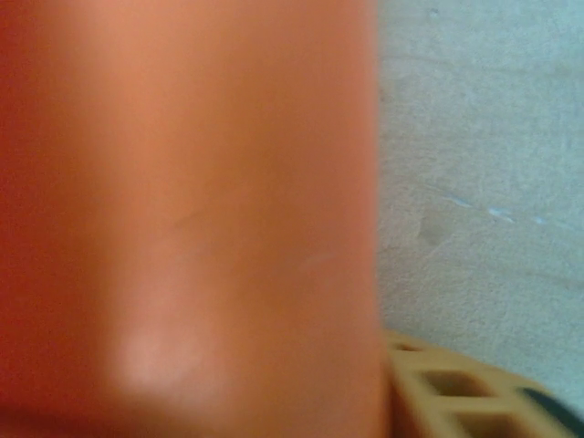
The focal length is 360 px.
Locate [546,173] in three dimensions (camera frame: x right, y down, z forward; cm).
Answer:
(5.7, -0.9, 7.9)

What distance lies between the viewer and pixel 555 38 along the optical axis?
0.076 meters

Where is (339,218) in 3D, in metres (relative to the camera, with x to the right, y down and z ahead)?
(0.013, 0.000, 0.091)

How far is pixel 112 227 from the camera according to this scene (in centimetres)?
10.1

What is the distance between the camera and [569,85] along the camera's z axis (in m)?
0.076

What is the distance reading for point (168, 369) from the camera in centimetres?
7.4

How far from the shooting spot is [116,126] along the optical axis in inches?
4.09

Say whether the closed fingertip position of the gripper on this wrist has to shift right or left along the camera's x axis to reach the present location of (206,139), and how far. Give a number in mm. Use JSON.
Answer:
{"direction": "left", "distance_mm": 23}

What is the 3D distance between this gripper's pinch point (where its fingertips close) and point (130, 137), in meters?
0.074

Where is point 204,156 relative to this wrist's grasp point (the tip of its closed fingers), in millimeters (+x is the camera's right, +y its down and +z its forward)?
(-23, -50, 2)

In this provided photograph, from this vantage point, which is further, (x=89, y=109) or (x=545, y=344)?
(x=89, y=109)

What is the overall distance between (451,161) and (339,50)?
3.8cm

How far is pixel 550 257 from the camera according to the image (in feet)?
0.262

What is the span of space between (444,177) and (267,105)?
0.155ft

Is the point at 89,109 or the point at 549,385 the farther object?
the point at 89,109

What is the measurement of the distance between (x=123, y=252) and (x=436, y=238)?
0.082m

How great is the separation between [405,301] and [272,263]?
3.6cm

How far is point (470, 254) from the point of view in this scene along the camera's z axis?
0.085m

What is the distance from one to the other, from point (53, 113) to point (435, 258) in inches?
4.59

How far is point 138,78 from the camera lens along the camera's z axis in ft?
0.335

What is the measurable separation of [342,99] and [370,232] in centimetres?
3.4

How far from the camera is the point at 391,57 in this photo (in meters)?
0.087

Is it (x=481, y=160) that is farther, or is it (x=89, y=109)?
(x=89, y=109)

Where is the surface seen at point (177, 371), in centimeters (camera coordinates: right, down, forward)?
(-2.3, 3.2, 7.3)
